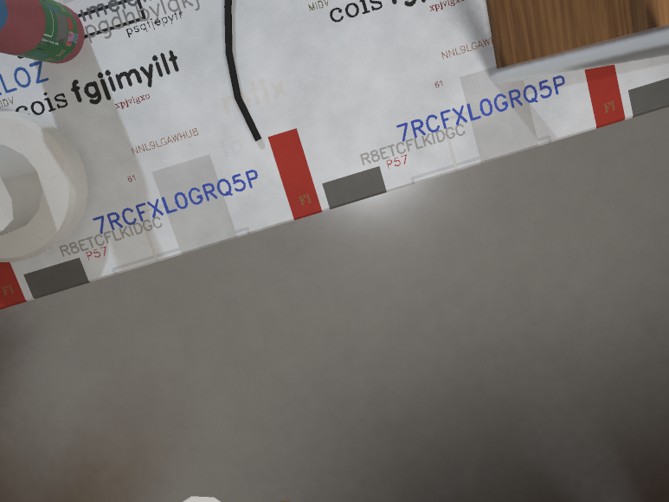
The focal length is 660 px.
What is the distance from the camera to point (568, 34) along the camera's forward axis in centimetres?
51.5

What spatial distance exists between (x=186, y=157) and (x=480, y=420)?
1.217m

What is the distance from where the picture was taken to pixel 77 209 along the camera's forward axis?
1.708ft

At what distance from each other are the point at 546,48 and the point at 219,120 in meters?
0.265

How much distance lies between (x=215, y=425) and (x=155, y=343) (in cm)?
24.0

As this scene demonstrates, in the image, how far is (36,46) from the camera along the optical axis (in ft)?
1.465

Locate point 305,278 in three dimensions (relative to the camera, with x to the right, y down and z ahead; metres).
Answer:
(-0.064, 0.061, 1.474)

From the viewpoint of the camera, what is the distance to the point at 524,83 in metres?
0.535

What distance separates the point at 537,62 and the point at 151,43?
11.55 inches

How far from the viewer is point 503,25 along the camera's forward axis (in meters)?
0.513

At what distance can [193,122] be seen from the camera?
1.750ft

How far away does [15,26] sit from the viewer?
41.6 cm

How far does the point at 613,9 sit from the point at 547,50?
5.9cm

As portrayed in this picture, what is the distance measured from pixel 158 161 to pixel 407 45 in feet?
0.725

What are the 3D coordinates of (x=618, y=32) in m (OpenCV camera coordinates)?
(0.222, -0.171, 0.516)

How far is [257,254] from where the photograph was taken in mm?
1460

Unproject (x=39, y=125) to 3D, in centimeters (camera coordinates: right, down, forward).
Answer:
(-22.4, -9.5, 50.1)

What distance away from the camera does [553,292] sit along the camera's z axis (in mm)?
1499
